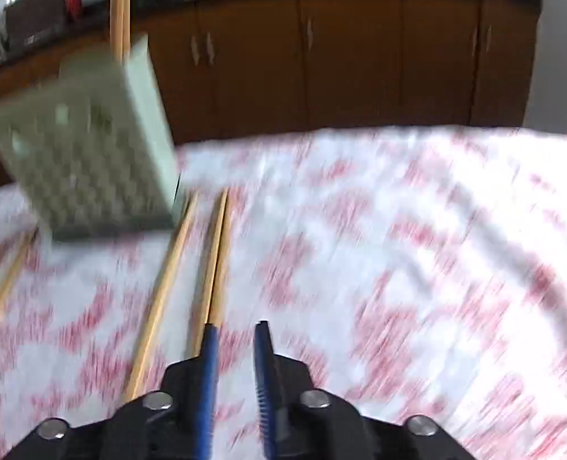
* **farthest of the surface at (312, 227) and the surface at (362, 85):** The surface at (362, 85)
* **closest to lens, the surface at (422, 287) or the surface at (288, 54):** The surface at (422, 287)
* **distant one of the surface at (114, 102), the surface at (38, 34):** The surface at (38, 34)
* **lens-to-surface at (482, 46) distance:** 1.194 m
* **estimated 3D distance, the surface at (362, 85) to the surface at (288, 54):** 0.333 m
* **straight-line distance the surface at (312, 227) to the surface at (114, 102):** 0.165 m
